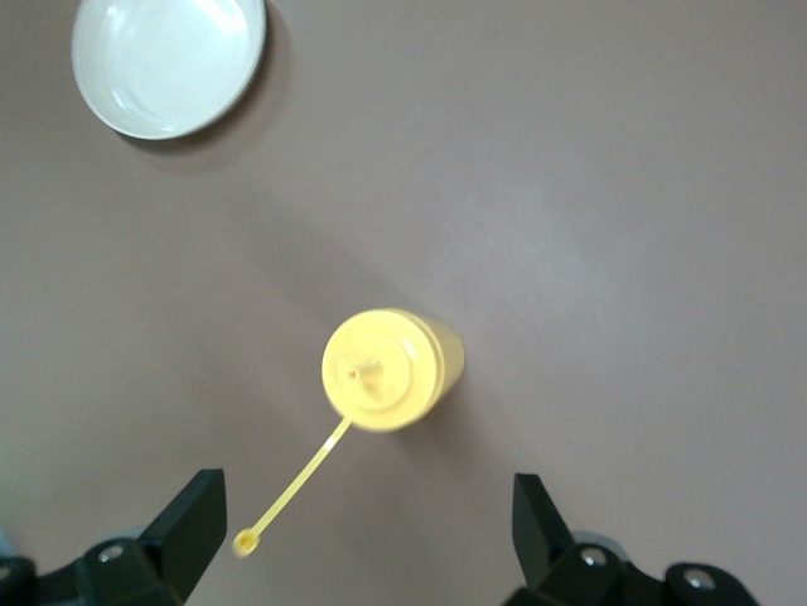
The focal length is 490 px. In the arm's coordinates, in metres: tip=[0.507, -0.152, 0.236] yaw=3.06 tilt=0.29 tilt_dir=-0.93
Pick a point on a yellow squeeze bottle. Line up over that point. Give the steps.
Yellow squeeze bottle: pixel (385, 366)
Where the gripper would land: (448, 405)
Offset right in the image ≈ -0.011 m
Offset up in the image ≈ 0.037 m
Image right, in the arm's axes = (cos(yaw), sin(yaw)) = (cos(3.06), sin(3.06)) = (-0.997, 0.082)
Image up, in the arm's axes = (-sin(yaw), cos(yaw)) = (-0.082, -0.997)
Move = offset right · image right + offset up · image up = -0.011 · (-0.997, 0.082) + 0.037 · (-0.082, -0.997) = (0.008, -0.038) m
Target = tip + move = (0.507, -0.152) + (0.008, -0.038) = (0.515, -0.190) m
Length of the move = √(0.008² + (-0.038)²) = 0.039 m
Lined up already (within 0.02 m)? 0.039 ≥ 0.02, so no
